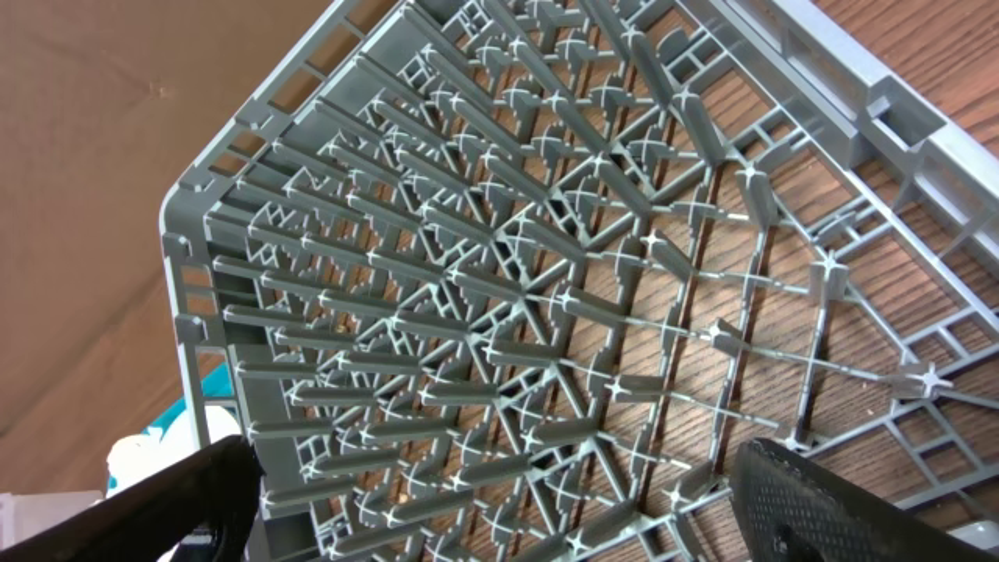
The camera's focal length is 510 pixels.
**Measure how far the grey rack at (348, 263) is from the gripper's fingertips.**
The grey rack at (348, 263) is 0.390m away.

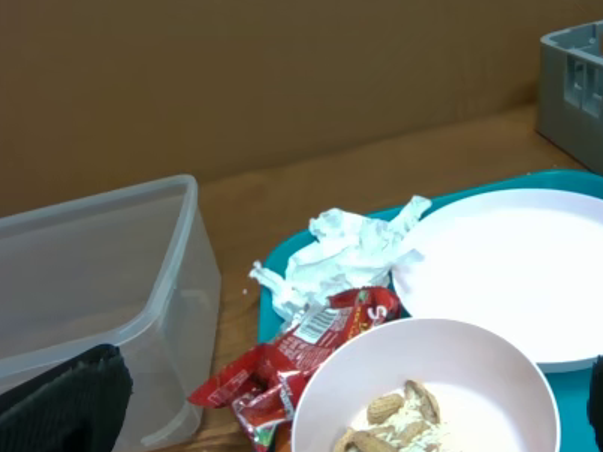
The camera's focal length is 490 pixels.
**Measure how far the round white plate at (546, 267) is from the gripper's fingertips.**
The round white plate at (546, 267) is 0.288m away.

